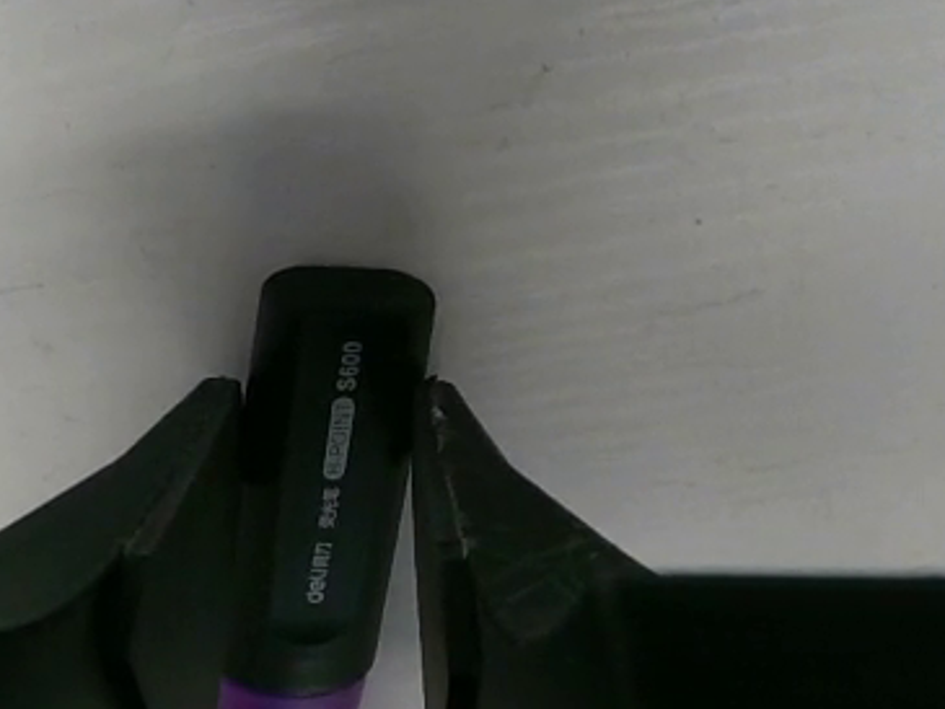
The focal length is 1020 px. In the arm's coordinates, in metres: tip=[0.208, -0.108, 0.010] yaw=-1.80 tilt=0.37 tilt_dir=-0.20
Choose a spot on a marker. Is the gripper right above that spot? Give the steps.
Marker: pixel (327, 516)
Where the gripper would land: (327, 403)
Error right in the picture ≈ 0.000 m
Error up in the picture ≈ -0.012 m
Picture right, in the arm's axes = (cos(yaw), sin(yaw)) = (cos(-1.80), sin(-1.80)) = (-0.227, -0.974)
Picture up, in the arm's axes = (-sin(yaw), cos(yaw)) = (0.974, -0.227)
Move = error right × picture right + error up × picture up = 0.000 × (-0.227, -0.974) + (-0.012) × (0.974, -0.227) = (-0.012, 0.003) m
New position = tip + move = (0.208, -0.108) + (-0.012, 0.003) = (0.196, -0.105) m
Distance to move = √((-0.012)² + 0.003²) = 0.012 m
Lined up (within 0.02 m)? 0.012 < 0.02, so yes
